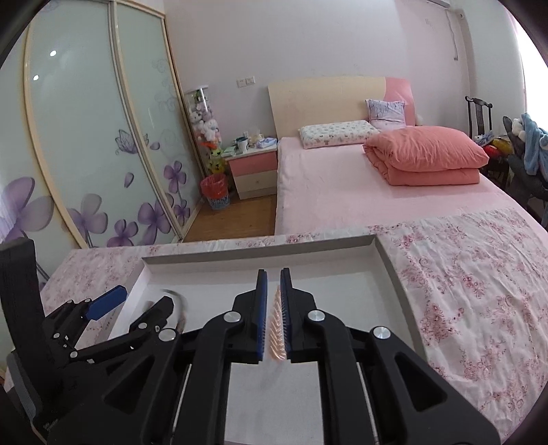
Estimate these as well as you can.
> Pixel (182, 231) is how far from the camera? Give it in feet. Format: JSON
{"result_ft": 5.5}
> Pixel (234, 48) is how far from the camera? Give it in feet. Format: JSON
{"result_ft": 4.9}
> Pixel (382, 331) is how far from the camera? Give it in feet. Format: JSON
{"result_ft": 0.2}
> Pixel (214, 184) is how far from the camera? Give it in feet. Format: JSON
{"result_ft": 6.0}
